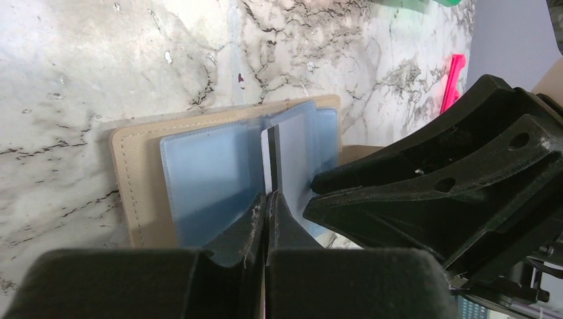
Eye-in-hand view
- Find the depth of the spot at pixel [157, 121].
- 11.8 cm
- Please report the distance between the lens and the spot at pixel [95, 240].
- 10.8 cm
- Along the viewing direction, how far away is the spot at pixel [338, 33]?
- 20.9 cm
